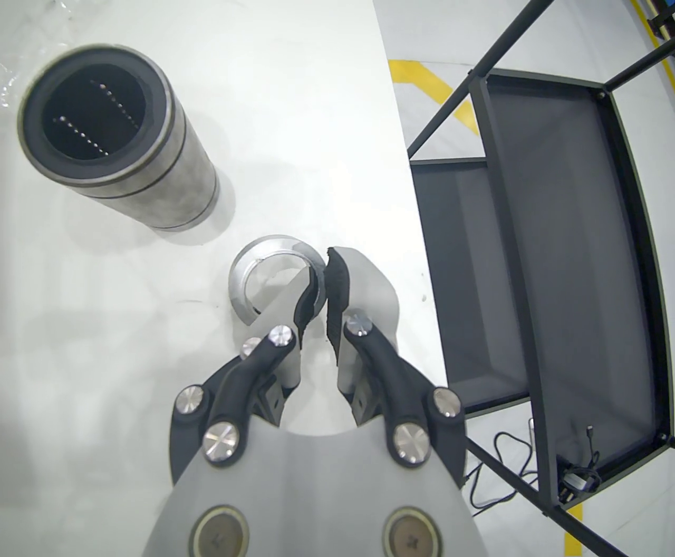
Input: Is the cylinder at <119, 138> set back farther from the camera than the black rack at <553, 254>? (yes/no)
Output: no
Input: Can you measure the cylinder at <119, 138> to point <330, 228>?
Output: 0.108 m
Input: From the camera, how far is the white tabletop at <296, 106>?
Output: 0.154 m
Input: Point <156, 385> vs point <290, 357>, which is nearer the lens?
Output: point <290, 357>
Input: Estimate depth: point <290, 363>.
Output: 0.085 m
Input: Give me the depth of point <376, 25>.
Output: 0.167 m
